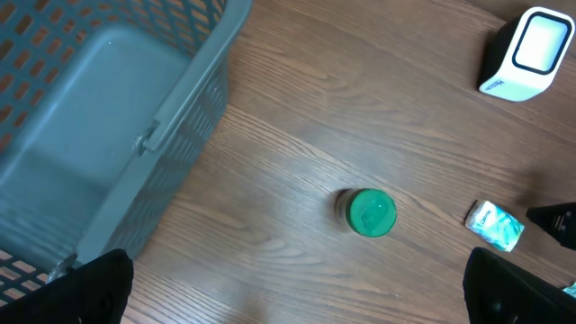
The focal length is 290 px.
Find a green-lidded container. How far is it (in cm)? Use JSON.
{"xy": [364, 205], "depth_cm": 39.4}
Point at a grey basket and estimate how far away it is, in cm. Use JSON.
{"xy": [114, 84], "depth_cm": 46.5}
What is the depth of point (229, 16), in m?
0.22
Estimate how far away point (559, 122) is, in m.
0.53
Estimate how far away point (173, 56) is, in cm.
47.5
